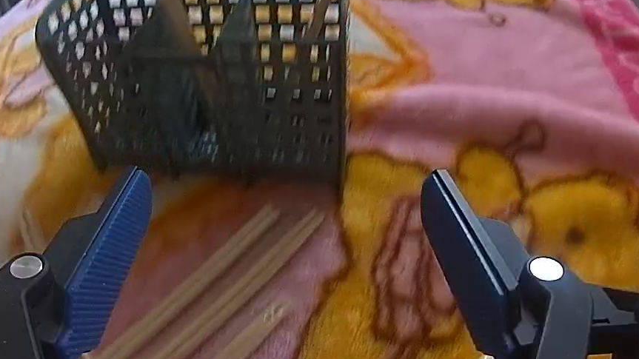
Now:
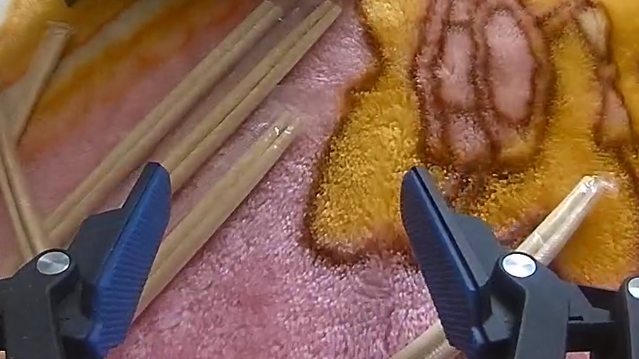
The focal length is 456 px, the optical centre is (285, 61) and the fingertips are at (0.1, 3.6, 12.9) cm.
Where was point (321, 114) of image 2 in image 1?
[305, 298]
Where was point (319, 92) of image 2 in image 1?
[304, 282]
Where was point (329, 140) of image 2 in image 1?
[309, 317]
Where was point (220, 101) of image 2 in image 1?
[231, 286]
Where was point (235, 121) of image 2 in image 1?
[241, 300]
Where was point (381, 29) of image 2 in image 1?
[353, 233]
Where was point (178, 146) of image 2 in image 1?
[199, 317]
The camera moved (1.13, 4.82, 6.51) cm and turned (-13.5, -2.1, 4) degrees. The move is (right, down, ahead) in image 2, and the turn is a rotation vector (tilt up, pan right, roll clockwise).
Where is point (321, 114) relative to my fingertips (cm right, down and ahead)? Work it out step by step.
In image 1: (305, 298)
Lens distortion: too large to triangulate
Estimated depth ≈ 16.3 cm
Right of the camera = (x − centre x) × depth / focal length = (321 − 285) × 16.3 / 456 = 1.3 cm
Down from the camera = (y − centre y) × depth / focal length = (114 − 61) × 16.3 / 456 = 1.9 cm
From the fingertips = (right, down, depth) − fingertips = (1.3, 1.9, 16.3) − (0.1, 3.6, 12.9) = (1.2, -1.7, 3.4) cm
Would closing now pinch that exact spot? no
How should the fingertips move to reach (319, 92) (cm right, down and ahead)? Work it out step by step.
In image 1: (304, 282)
Lens distortion: too large to triangulate
Estimated depth ≈ 17.1 cm
Right of the camera = (x − centre x) × depth / focal length = (319 − 285) × 17.1 / 456 = 1.3 cm
Down from the camera = (y − centre y) × depth / focal length = (92 − 61) × 17.1 / 456 = 1.2 cm
From the fingertips = (right, down, depth) − fingertips = (1.3, 1.2, 17.1) − (0.1, 3.6, 12.9) = (1.2, -2.4, 4.2) cm
Would closing now pinch that exact spot? no
